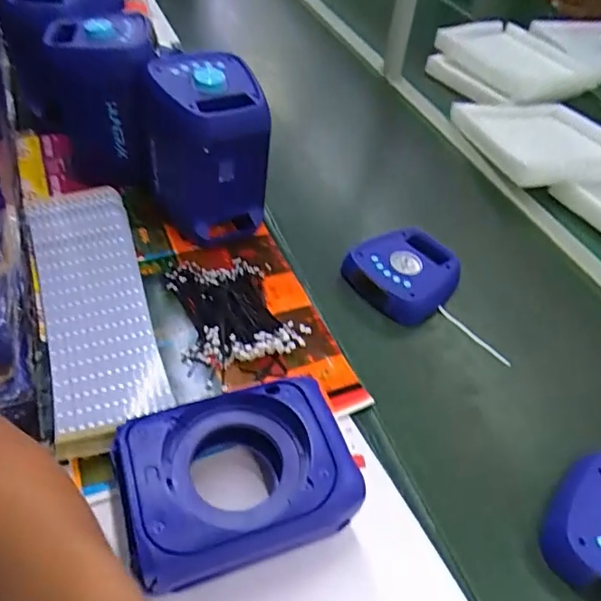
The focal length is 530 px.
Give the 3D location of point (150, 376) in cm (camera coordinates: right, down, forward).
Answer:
(-18.6, 9.5, 65.9)

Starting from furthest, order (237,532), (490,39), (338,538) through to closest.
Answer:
(490,39) > (338,538) > (237,532)

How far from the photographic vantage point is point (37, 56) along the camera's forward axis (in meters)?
0.873

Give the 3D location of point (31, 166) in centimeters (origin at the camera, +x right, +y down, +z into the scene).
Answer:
(-44.8, -22.3, 88.5)

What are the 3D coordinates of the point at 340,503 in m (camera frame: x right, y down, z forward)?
(0.039, 0.199, 0.522)

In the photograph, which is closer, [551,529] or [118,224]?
[551,529]

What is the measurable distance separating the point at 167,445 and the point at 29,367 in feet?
0.881

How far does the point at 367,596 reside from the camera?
0.580 m

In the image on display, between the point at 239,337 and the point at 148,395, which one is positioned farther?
the point at 239,337

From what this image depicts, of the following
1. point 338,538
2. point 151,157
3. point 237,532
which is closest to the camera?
point 237,532

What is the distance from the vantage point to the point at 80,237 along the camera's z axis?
780mm

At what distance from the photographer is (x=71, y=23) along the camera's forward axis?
2.516 ft

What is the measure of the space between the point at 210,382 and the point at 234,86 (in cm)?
38.4

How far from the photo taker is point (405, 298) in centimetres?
77.4

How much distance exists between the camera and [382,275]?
2.682 ft

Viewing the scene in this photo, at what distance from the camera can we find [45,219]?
79.0 centimetres

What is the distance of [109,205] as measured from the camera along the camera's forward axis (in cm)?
80.5

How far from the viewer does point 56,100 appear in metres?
0.899

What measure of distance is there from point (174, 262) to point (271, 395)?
0.323 m

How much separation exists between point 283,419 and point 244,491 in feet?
0.393

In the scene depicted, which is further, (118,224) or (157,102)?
(118,224)

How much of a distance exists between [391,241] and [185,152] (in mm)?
347

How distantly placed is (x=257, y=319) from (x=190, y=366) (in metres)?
0.111
